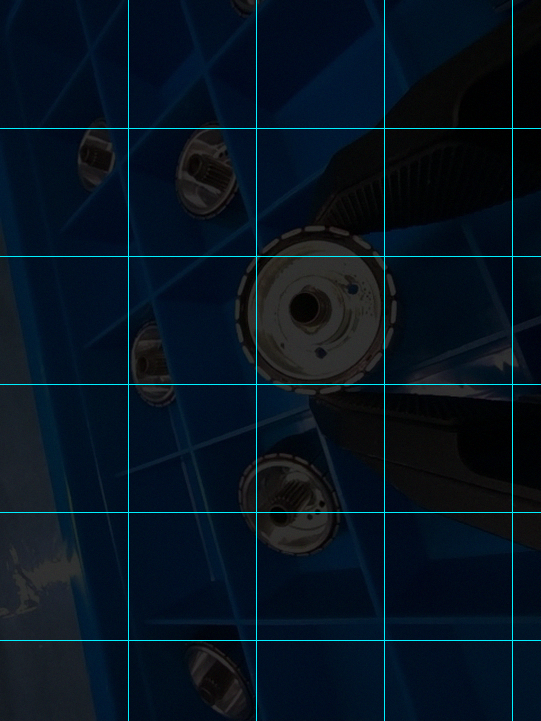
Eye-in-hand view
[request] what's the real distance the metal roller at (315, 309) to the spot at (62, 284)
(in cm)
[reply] 12.9
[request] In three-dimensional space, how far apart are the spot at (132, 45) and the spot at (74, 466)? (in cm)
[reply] 16.8
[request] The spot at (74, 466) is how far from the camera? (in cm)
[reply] 16.0
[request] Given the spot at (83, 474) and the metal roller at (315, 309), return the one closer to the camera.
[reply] metal roller at (315, 309)
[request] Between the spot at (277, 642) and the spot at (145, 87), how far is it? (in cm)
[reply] 22.1
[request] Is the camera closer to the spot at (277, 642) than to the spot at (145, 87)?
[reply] yep
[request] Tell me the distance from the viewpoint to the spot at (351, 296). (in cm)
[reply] 9.3
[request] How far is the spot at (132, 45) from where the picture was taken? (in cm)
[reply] 17.9
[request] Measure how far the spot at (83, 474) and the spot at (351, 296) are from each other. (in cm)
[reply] 12.0
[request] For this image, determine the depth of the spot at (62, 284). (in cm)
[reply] 18.1
